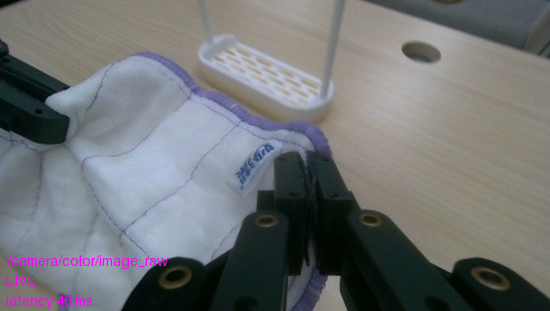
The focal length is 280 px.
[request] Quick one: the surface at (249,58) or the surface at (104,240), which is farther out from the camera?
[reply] the surface at (249,58)
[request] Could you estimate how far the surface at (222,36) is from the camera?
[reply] approximately 34.0 centimeters
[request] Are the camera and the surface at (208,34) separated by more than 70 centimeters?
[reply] no
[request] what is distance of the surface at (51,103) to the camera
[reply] approximately 13.9 centimeters
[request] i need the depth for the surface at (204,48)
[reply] approximately 32.6 centimeters
